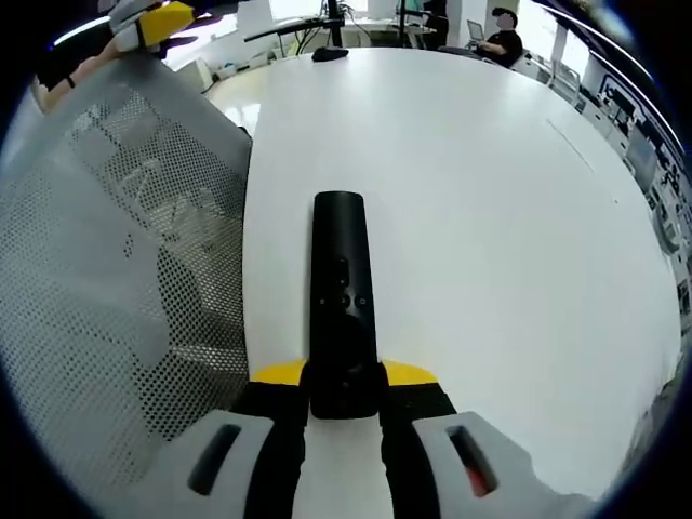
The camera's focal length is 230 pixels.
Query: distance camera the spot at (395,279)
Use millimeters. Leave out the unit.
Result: 155
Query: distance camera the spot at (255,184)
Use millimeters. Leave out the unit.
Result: 206
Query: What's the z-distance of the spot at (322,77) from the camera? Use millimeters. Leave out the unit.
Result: 343
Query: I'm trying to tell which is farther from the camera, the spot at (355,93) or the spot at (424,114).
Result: spot at (355,93)
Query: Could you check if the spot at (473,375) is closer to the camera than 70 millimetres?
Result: No
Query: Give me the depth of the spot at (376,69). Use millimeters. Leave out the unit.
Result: 353
